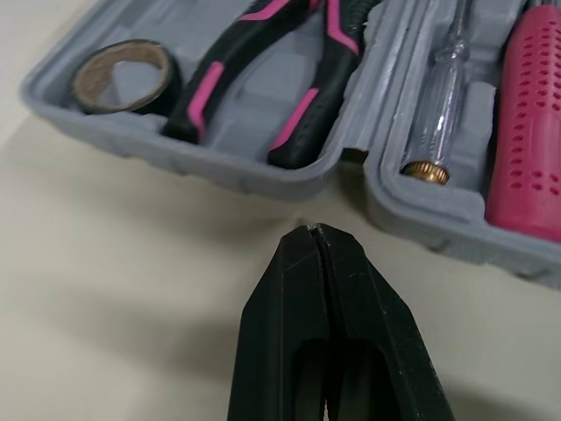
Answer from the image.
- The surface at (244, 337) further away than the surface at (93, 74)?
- No.
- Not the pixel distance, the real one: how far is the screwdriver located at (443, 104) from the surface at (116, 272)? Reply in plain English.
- Looks like 12.1 centimeters.
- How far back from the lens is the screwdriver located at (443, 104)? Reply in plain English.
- The depth is 11.6 centimeters.
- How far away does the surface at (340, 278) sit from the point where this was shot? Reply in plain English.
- It's about 6.7 centimeters away.
